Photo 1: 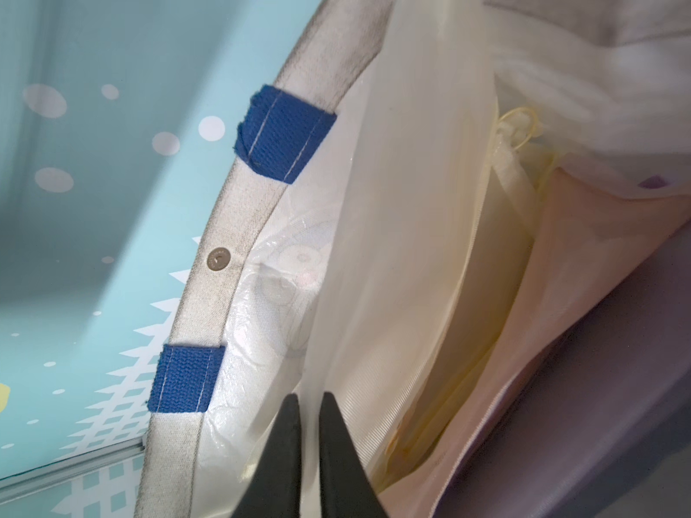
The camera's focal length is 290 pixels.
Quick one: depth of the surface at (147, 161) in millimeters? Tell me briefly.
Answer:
Roughly 218 mm.
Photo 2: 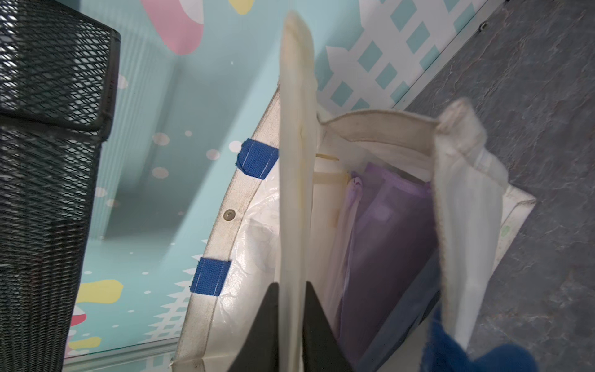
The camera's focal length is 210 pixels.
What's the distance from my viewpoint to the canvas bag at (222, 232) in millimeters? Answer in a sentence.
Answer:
I'd say 244 mm.
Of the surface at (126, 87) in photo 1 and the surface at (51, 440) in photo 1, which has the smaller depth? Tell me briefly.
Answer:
Should be the surface at (126, 87) in photo 1.
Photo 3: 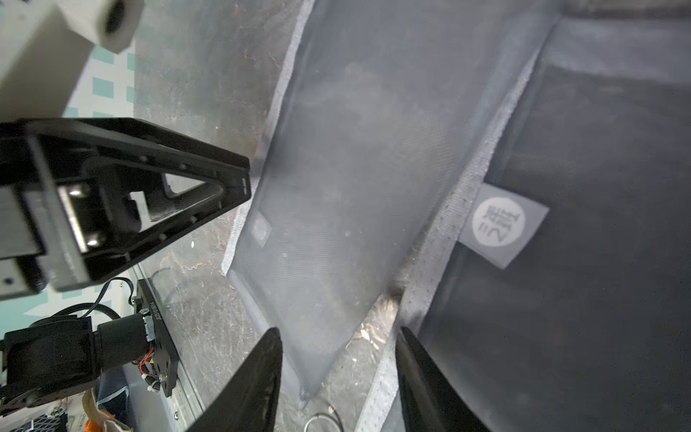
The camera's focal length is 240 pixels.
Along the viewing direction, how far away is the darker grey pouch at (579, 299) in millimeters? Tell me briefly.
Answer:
72 mm, roughly.
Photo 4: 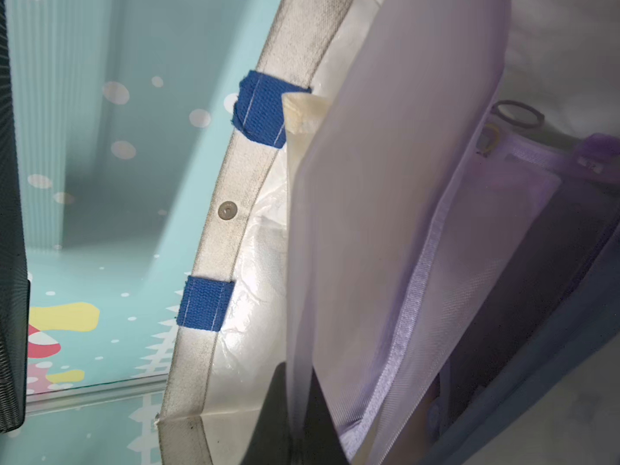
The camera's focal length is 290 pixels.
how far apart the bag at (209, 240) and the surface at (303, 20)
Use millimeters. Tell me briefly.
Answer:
Roughly 145 mm.
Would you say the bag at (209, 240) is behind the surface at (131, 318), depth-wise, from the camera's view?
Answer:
No.
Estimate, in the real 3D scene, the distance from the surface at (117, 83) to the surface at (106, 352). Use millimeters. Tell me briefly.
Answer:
roughly 588 mm
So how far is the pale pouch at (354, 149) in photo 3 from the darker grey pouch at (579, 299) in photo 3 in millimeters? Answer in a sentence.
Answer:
That's roughly 98 mm.
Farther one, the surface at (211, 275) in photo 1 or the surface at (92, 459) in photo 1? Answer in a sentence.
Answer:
The surface at (92, 459) in photo 1 is more distant.
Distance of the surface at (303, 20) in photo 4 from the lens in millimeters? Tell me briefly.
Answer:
Around 136 mm.
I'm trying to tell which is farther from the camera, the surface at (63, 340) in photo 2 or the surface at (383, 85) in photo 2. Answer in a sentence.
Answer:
The surface at (383, 85) in photo 2 is further.
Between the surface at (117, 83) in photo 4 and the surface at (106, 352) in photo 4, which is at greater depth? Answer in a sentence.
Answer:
It would be the surface at (106, 352) in photo 4.
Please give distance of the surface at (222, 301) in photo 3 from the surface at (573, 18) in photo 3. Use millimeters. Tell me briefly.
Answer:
Estimated: 278 mm.
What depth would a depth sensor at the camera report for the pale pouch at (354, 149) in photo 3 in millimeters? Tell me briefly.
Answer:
About 124 mm from the camera.
